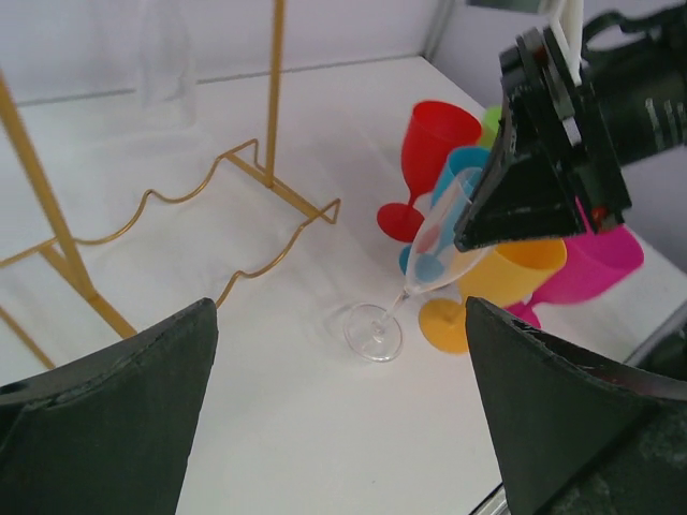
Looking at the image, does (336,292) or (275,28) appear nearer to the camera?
(275,28)

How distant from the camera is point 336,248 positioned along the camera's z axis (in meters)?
0.534

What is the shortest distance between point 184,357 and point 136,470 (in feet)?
0.106

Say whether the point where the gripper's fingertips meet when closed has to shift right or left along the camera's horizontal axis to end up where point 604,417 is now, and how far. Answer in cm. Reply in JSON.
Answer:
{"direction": "right", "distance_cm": 4.6}

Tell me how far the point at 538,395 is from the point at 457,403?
374 millimetres

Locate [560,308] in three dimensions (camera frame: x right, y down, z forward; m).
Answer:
(0.289, 0.068, 0.561)

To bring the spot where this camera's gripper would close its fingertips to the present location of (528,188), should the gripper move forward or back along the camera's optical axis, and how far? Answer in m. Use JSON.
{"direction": "forward", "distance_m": 0.086}

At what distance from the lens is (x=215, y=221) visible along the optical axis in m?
0.517

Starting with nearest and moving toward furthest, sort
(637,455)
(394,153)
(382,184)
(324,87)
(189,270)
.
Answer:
1. (637,455)
2. (189,270)
3. (382,184)
4. (394,153)
5. (324,87)

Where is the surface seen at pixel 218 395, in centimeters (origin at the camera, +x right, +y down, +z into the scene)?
(-12.0, 12.8, 38.9)

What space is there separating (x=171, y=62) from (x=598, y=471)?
44.8cm

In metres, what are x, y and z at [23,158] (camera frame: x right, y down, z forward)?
(-0.201, -0.062, 0.256)

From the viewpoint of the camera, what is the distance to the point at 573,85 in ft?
0.602

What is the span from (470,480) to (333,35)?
78.1cm

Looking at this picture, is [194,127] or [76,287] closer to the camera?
[76,287]

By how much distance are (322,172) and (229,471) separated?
414mm

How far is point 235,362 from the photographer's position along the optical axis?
1.354ft

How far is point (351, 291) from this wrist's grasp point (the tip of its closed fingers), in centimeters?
35.0

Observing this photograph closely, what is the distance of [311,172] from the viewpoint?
0.615 m

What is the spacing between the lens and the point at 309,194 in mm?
585

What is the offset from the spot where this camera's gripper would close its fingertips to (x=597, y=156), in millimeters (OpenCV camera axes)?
(122, -67, 48)

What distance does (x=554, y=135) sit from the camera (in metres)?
0.202

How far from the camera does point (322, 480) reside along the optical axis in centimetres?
36.5

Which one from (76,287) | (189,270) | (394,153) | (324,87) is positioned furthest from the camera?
(324,87)

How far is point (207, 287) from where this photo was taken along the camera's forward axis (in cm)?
45.7

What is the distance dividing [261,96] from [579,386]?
722 mm

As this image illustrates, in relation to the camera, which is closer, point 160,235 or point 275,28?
point 275,28
